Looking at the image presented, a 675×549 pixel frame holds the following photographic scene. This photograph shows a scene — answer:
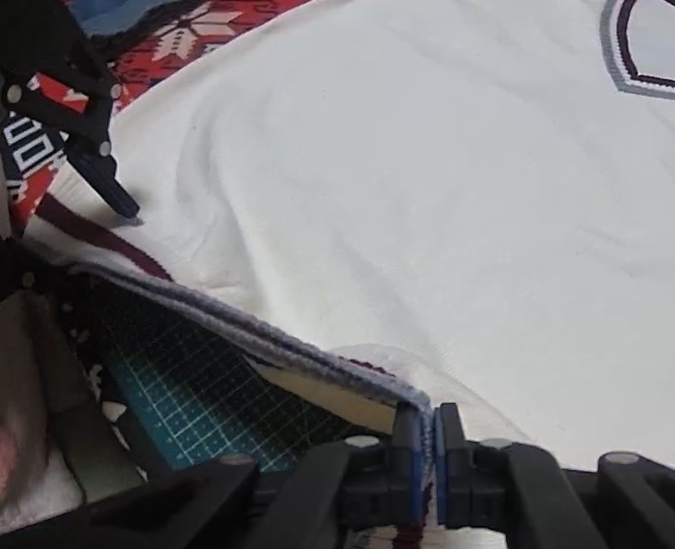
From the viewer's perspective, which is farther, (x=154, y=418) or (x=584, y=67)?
(x=584, y=67)

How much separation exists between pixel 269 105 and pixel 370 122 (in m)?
0.071

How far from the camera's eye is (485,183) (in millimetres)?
338

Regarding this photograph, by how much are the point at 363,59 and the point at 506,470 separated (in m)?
0.367

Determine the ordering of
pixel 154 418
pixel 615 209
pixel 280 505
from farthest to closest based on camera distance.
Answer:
pixel 615 209 → pixel 154 418 → pixel 280 505

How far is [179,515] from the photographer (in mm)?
70

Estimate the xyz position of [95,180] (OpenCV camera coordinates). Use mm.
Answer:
(-122, -46, 270)

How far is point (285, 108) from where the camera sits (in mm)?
379

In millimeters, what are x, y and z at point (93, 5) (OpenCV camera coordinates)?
(-229, -240, 452)

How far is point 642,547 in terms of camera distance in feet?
0.202

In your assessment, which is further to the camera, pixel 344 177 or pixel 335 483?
pixel 344 177

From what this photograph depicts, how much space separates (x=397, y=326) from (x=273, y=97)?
191 millimetres

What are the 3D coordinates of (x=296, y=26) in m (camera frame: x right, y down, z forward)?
(-0.037, -0.196, 0.432)

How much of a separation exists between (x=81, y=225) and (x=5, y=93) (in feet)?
0.445

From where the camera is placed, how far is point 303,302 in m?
0.303

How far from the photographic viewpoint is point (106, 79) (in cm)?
25.0

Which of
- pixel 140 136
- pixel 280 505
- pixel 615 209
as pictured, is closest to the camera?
pixel 280 505

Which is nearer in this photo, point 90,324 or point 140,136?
point 90,324

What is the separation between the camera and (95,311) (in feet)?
1.030

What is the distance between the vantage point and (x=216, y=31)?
17.62 inches

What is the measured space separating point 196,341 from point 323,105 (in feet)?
0.592

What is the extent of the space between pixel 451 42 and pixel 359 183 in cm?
16.0

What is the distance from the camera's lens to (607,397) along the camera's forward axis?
26.3 cm
